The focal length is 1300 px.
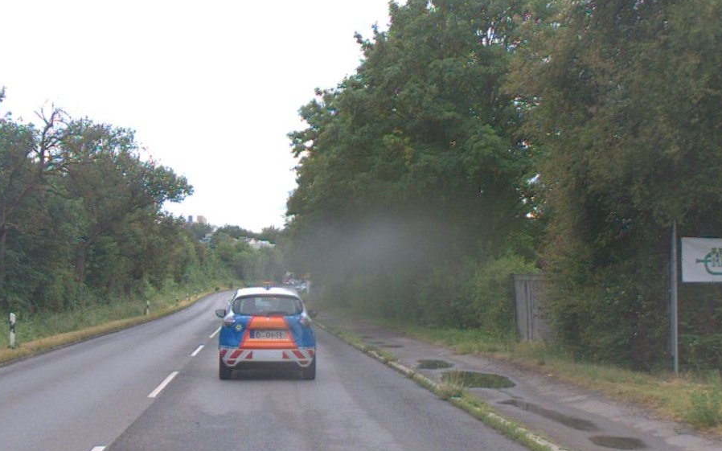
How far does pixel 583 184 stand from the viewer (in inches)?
890

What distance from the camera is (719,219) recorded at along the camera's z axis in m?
21.6

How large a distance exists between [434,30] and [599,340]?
2642 centimetres

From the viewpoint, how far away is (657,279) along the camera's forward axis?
2196cm

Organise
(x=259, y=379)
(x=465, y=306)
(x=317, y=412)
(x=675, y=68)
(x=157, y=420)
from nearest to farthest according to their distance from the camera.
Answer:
1. (x=157, y=420)
2. (x=317, y=412)
3. (x=675, y=68)
4. (x=259, y=379)
5. (x=465, y=306)

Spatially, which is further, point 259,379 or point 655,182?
point 259,379

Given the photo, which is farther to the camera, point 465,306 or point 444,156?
point 444,156

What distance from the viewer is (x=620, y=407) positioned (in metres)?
16.8

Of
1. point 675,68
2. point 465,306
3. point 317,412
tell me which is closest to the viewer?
point 317,412

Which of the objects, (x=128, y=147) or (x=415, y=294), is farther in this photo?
(x=128, y=147)

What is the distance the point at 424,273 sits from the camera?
5034 cm

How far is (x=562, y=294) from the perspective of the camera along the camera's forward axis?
80.9ft

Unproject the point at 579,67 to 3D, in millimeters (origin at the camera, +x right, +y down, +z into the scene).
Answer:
(3934, -2714, 23851)

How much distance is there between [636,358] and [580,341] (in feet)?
9.22

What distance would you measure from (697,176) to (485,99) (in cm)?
2744

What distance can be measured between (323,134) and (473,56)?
17455 mm

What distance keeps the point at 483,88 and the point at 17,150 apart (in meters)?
19.3

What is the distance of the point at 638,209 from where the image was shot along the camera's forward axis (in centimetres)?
2104

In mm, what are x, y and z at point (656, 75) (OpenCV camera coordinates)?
(4727, -2290, 21230)

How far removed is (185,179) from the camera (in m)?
72.3

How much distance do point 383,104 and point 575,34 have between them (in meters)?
26.8

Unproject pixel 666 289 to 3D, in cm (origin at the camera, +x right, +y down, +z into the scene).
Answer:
(502, 101, 2169)

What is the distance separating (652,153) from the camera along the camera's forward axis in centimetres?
2033
